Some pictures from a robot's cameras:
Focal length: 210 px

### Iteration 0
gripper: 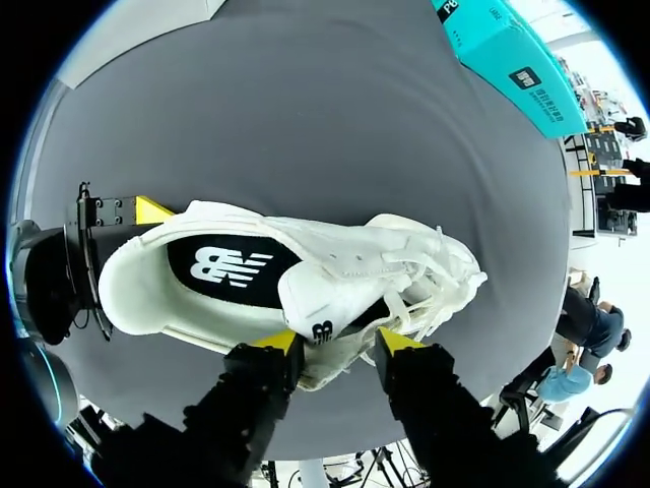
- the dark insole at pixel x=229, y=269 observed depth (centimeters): 13.2
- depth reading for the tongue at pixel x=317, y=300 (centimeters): 10.5

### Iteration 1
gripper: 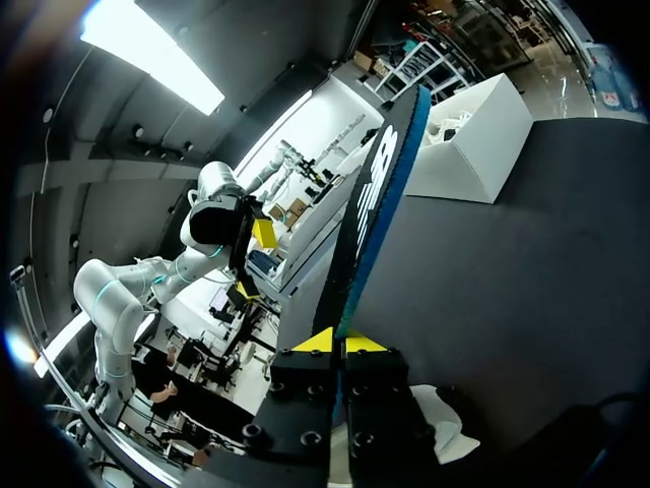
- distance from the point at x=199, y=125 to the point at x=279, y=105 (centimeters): 185.9
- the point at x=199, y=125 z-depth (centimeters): 270.6
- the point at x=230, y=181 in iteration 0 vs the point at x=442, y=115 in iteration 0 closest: point at x=230, y=181 in iteration 0
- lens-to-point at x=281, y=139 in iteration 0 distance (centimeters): 17.0
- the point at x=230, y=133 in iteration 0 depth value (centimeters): 15.6
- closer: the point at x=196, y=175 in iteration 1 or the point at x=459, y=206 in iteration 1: point at x=459, y=206 in iteration 1
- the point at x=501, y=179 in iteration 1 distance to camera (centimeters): 29.1
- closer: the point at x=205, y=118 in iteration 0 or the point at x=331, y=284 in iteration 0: point at x=331, y=284 in iteration 0
